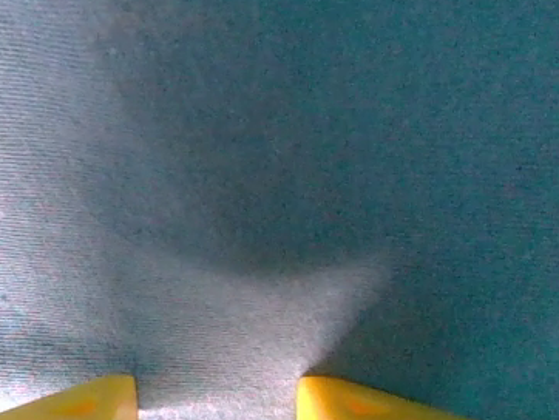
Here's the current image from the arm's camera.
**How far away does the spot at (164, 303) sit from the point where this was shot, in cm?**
9.0 cm

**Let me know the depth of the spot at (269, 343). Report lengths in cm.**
9.0 cm

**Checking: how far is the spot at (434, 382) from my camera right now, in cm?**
8.8 cm

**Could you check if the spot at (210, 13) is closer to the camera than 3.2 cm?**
No

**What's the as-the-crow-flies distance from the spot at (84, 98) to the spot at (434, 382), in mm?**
62 mm

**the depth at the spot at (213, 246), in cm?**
8.3 cm

